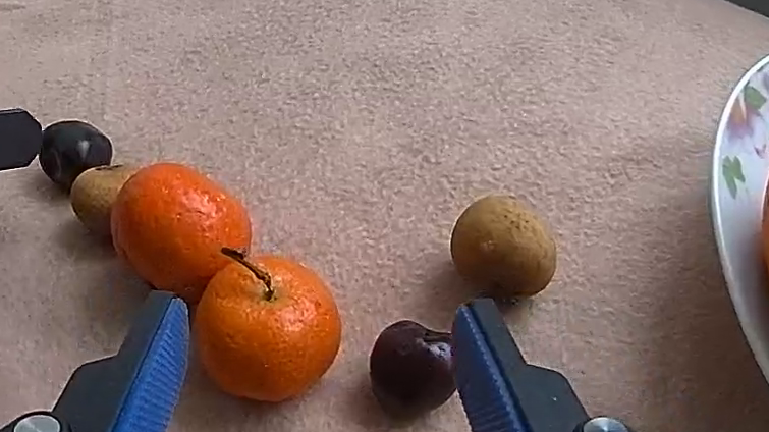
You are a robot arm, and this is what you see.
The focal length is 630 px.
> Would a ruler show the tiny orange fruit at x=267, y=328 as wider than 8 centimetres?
Nope
